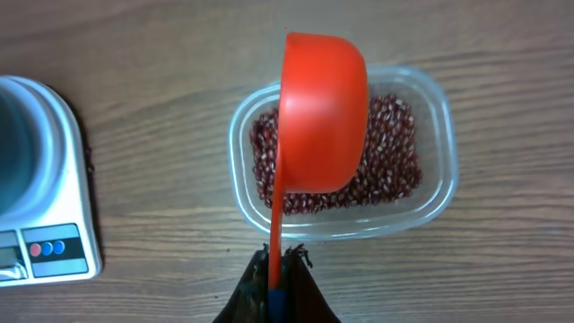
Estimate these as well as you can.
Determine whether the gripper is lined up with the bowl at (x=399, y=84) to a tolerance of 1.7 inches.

no

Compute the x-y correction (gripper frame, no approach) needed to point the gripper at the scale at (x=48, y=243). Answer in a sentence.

It's 9.8 inches left and 5.3 inches down in the gripper's frame.

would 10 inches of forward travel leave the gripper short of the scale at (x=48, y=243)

no

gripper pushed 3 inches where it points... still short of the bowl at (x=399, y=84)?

yes

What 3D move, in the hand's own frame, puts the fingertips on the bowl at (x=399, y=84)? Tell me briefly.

Go 3.2 inches right, 1.3 inches up and 5.6 inches forward.

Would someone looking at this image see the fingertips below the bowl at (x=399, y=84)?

Yes.

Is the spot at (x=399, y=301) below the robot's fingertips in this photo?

Yes.

